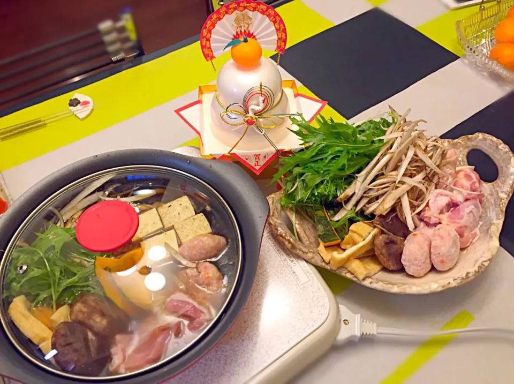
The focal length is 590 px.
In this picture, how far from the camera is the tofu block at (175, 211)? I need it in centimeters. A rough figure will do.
Approximately 72 cm.
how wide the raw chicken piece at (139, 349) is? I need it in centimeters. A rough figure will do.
Approximately 4 cm.
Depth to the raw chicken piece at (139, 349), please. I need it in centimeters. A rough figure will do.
Approximately 64 cm.
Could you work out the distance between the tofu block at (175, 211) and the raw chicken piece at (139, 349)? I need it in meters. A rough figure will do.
Approximately 0.17 m.
